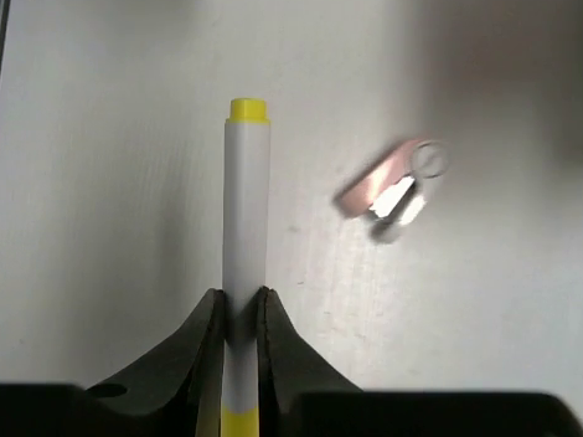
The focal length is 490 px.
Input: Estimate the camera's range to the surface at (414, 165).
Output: Approximately 0.295 m.
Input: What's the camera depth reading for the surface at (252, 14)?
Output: The surface at (252, 14) sits about 0.320 m away.
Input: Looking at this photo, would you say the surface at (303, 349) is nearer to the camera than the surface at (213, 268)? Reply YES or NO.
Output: YES
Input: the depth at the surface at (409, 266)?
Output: Roughly 0.318 m from the viewpoint.
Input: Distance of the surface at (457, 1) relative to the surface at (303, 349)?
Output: Close to 0.304 m.
